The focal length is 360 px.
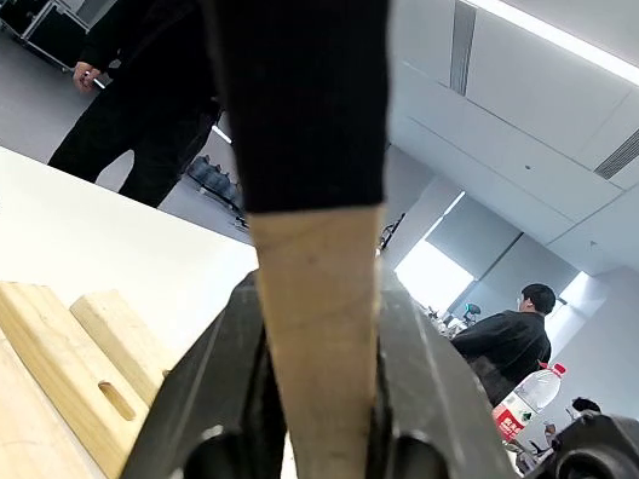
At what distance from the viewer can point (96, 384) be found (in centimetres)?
22.1

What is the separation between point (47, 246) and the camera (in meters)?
0.351

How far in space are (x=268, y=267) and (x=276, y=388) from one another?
0.088 feet

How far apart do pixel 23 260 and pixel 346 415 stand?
35.1 centimetres

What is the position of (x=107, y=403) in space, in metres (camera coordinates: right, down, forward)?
(-0.122, 0.095, 0.213)

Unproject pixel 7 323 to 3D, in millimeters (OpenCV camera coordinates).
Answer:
(-187, 51, 224)

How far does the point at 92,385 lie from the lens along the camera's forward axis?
0.714 feet

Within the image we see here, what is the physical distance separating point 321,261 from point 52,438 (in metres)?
0.195

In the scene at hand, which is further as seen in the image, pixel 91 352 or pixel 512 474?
pixel 91 352

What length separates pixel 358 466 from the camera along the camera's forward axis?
0.209ft

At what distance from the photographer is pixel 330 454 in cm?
6.2

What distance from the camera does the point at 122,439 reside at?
201mm

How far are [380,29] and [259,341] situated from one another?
0.051 meters

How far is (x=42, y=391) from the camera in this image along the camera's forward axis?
215 mm

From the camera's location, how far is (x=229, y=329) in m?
0.068

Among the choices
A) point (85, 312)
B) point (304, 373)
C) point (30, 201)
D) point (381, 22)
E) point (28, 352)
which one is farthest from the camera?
point (30, 201)

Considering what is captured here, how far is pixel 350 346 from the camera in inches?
2.04

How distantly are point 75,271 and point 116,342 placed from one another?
0.384ft

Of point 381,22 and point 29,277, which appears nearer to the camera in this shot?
point 381,22

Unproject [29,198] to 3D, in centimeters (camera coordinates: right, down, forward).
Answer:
(-30.5, -4.2, 39.9)

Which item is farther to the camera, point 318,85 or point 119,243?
point 119,243

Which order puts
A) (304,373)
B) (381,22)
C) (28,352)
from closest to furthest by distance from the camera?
(381,22) < (304,373) < (28,352)
